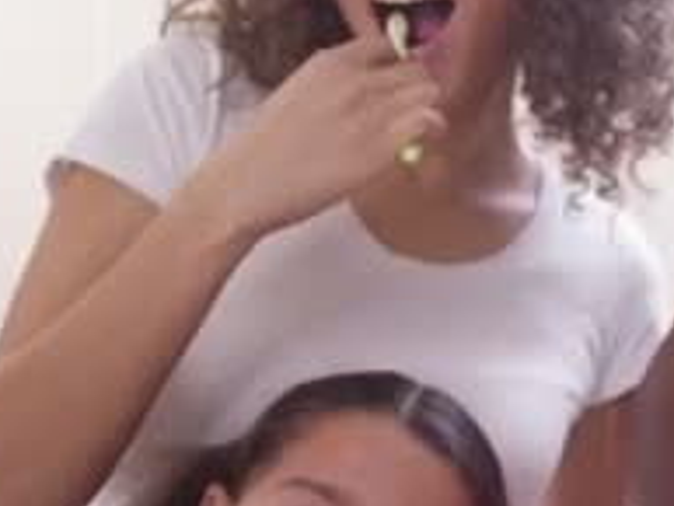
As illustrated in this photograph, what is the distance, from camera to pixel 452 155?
4.13ft

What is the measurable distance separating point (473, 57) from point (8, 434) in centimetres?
27

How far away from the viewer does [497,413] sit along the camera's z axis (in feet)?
4.09

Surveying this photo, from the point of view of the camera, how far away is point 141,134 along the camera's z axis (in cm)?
128

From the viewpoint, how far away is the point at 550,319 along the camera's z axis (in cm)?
126

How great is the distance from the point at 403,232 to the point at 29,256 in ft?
0.56

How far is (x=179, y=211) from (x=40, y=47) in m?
0.14

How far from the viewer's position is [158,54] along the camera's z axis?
4.25 feet

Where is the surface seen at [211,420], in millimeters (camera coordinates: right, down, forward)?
(-55, 73, 1260)

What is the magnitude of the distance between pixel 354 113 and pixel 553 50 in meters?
0.09

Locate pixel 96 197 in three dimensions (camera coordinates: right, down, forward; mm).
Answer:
(-106, -25, 1278)

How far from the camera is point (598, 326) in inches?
49.7

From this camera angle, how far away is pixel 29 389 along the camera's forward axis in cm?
127

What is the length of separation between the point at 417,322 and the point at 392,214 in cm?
5

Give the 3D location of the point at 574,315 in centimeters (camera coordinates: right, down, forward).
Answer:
(10, 3, 126)

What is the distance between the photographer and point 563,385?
126 cm

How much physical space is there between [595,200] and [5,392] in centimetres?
27

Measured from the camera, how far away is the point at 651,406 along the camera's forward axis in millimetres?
1251
